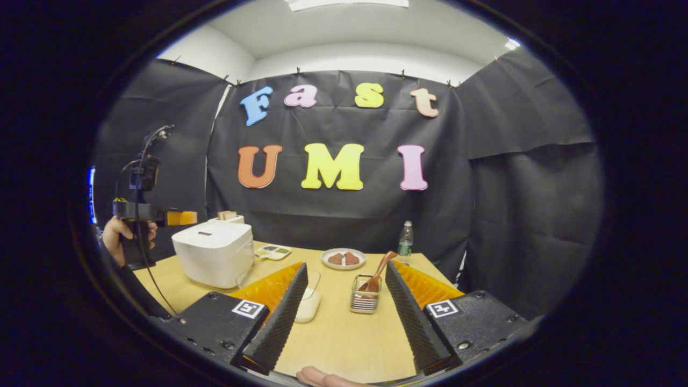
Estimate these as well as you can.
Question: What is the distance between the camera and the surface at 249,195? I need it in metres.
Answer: About 0.953 m

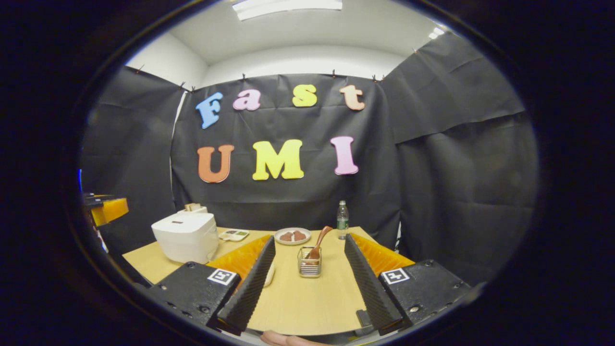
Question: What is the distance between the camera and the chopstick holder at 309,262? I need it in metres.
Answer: About 0.421 m

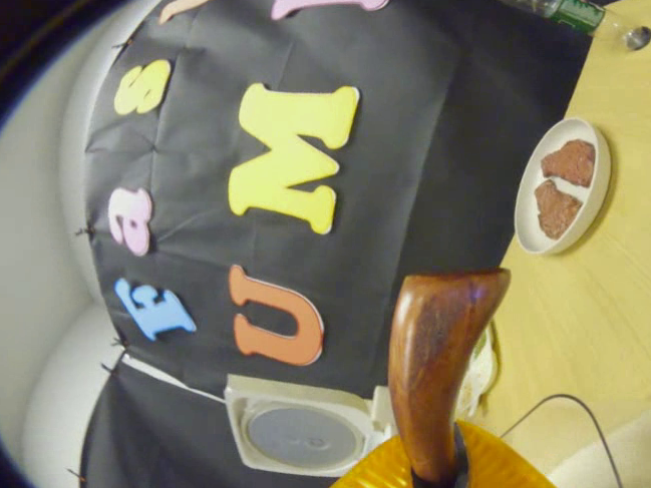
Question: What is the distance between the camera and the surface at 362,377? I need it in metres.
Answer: About 0.804 m

